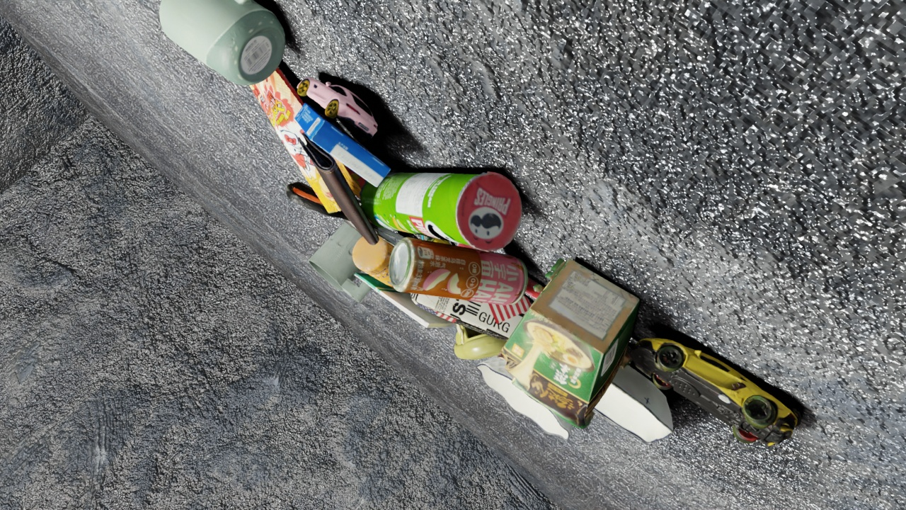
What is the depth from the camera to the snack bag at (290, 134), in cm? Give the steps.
Edge pixels: (250, 87), (339, 209)
Real span across the view ≈ 19.3 cm
Span in pixels = √((339 - 250)² + (209 - 87)²) = 151 px
Focal length ≈ 650 px
Distance = focal length × real span / span in pixels = 650 × 19.3 / 151 = 83.1 cm
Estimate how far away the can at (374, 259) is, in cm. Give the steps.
Edge pixels: (380, 236), (380, 282)
Real span across the view ≈ 7.1 cm
Span in pixels = 282 - 236 = 46 px
Distance = focal length × real span / span in pixels = 650 × 7.1 / 46 = 100.3 cm
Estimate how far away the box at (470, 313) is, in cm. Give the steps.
Edge pixels: (411, 300), (531, 302)
Real span across the view ≈ 15.7 cm
Span in pixels = √((531 - 411)² + (302 - 300)²) = 120 px
Distance = focal length × real span / span in pixels = 650 × 15.7 / 120 = 85.0 cm
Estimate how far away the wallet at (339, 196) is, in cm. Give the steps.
Edge pixels: (305, 135), (372, 244)
Real span across the view ≈ 14.9 cm
Span in pixels = √((372 - 305)² + (244 - 135)²) = 128 px
Distance = focal length × real span / span in pixels = 650 × 14.9 / 128 = 75.7 cm
